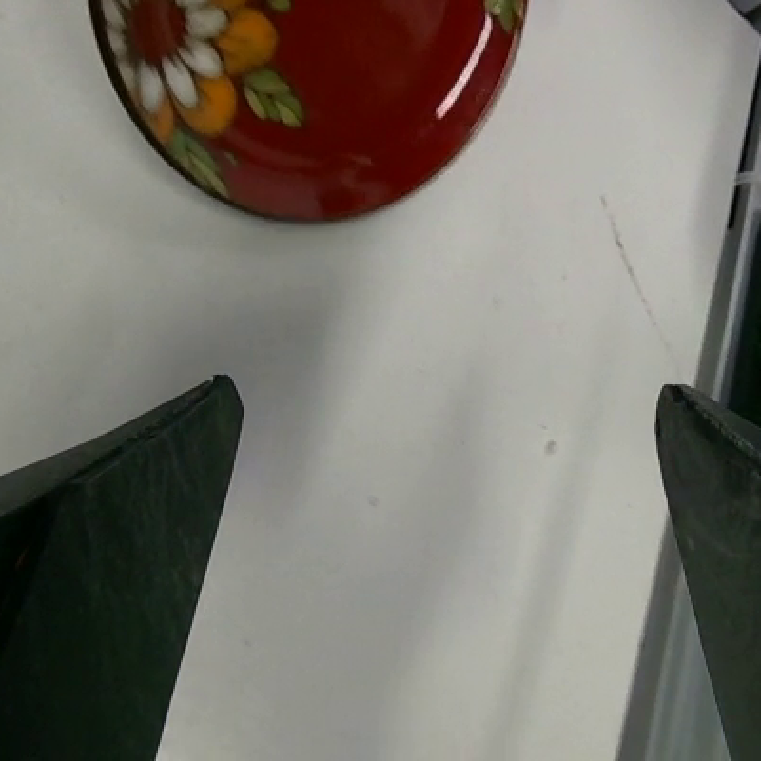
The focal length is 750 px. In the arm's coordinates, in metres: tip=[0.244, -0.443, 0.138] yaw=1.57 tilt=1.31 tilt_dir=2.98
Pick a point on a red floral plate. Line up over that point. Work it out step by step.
Red floral plate: at (311, 8)
Spot straight below the gripper: (263, 477)
Gap right in the picture ~ -0.019 m, ignoring height (the point only appears right of the landing spot because of the viewpoint)
Gap up in the picture ~ 0.144 m
Picture right, in the arm's axes = (cos(yaw), sin(yaw)) = (cos(1.57), sin(1.57)) = (0.001, 1.000)
Picture up, in the arm's axes = (-sin(yaw), cos(yaw)) = (-1.000, 0.001)
Move = gap right * picture right + gap up * picture up = -0.019 * (0.001, 1.000) + 0.144 * (-1.000, 0.001) = (-0.144, -0.019) m
Goal = tip + move = (0.244, -0.443) + (-0.144, -0.019) = (0.100, -0.462) m
Distance to move = sqrt((-0.144)**2 + (-0.019)**2) = 0.145 m
Lined up before the move (within 0.02 m)? 0.145 >= 0.02, so no
